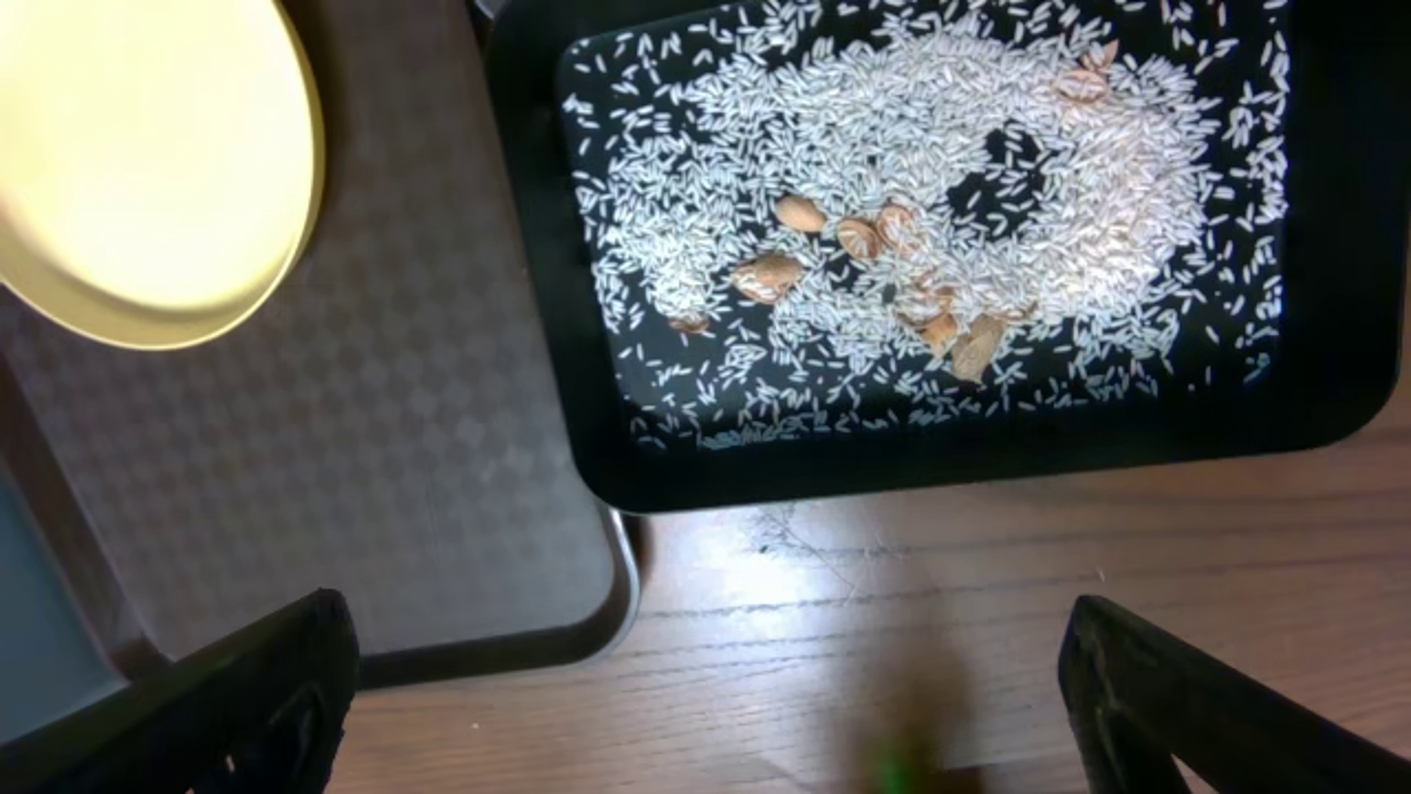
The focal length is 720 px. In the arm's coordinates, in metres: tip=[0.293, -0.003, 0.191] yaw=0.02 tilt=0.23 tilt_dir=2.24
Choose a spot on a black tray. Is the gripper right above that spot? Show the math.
Black tray: pixel (1319, 393)
Where the gripper would land: (770, 359)
Error right in the image ≈ 0.194 m
Error up in the image ≈ -0.003 m
Image right, in the arm's axes = (cos(yaw), sin(yaw)) = (cos(0.02), sin(0.02)) = (1.000, 0.020)
Image up, in the arm's axes = (-sin(yaw), cos(yaw)) = (-0.020, 1.000)
Move = error right × image right + error up × image up = 0.194 × (1.000, 0.020) + (-0.003) × (-0.020, 1.000) = (0.194, 0.001) m
Goal = tip + move = (0.293, -0.003) + (0.194, 0.001) = (0.487, -0.002) m
Distance to move = √(0.194² + 0.001²) = 0.194 m
Lined up (within 0.02 m)? 0.194 ≥ 0.02, so no
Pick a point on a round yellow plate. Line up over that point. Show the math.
Round yellow plate: pixel (159, 100)
Where the gripper would land: (770, 359)
Error right in the image ≈ -0.256 m
Error up in the image ≈ 0.103 m
Image right, in the arm's axes = (cos(yaw), sin(yaw)) = (cos(0.02), sin(0.02)) = (1.000, 0.020)
Image up, in the arm's axes = (-sin(yaw), cos(yaw)) = (-0.020, 1.000)
Move = error right × image right + error up × image up = -0.256 × (1.000, 0.020) + 0.103 × (-0.020, 1.000) = (-0.258, 0.098) m
Goal = tip + move = (0.293, -0.003) + (-0.258, 0.098) = (0.035, 0.095) m
Distance to move = √((-0.258)² + 0.098²) = 0.276 m
Lined up before moving (within 0.02 m)? 0.276 ≥ 0.02, so no
